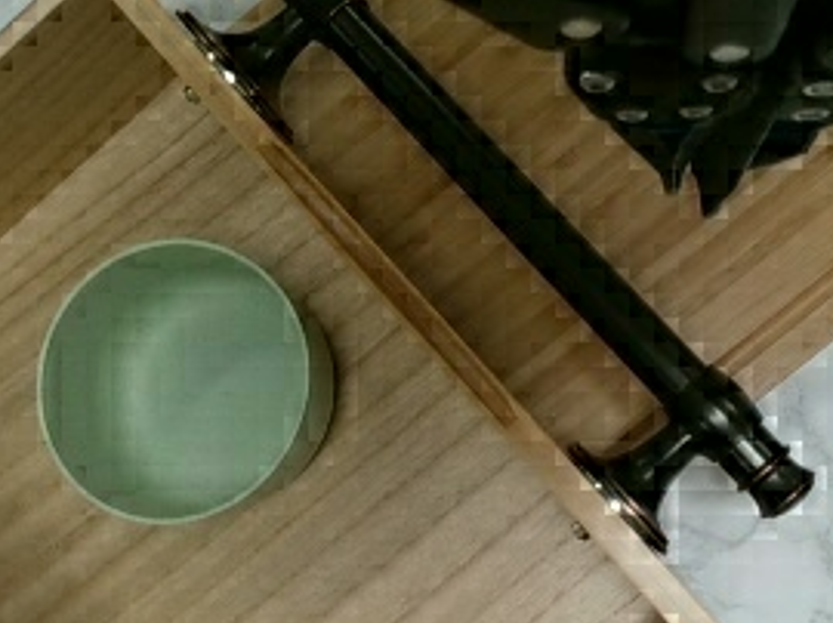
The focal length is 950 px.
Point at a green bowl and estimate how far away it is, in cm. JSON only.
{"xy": [183, 377], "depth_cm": 42.6}
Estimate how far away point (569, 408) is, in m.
0.426
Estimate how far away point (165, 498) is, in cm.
40.9
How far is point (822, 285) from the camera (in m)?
0.423
